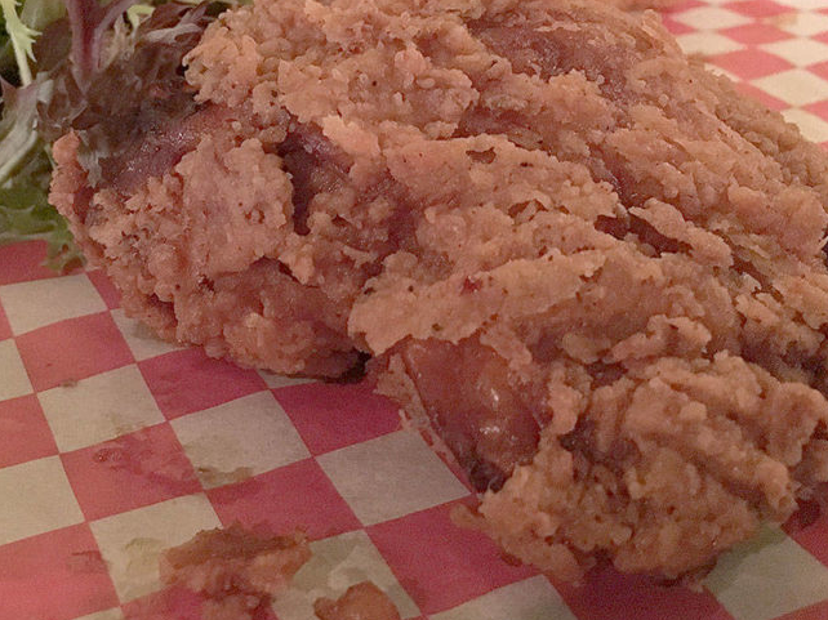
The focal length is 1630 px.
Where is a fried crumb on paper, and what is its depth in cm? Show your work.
Location: (235, 574)
Edges: (163, 581), (310, 556)
Size in the image = √((310 - 163)² + (581 - 556)²) = 149 px
Physical size ≈ 2.0 cm
Distance = focal length · physical size / size in the image = 1630 · 2.0 / 149 = 21.9 cm
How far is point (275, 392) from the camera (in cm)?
25.1
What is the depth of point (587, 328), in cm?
21.4
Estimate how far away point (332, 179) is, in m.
0.23
